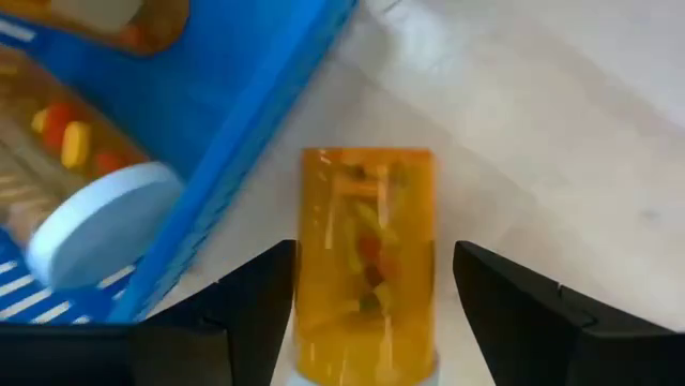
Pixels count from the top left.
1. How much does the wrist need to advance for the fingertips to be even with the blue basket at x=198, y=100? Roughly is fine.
Something like 3 centimetres.
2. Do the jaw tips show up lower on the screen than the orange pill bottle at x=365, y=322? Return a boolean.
False.
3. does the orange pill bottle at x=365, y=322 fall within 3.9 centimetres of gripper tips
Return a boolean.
True
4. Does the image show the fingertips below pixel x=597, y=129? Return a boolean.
True.
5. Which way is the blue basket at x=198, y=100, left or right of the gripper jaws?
Should be left.
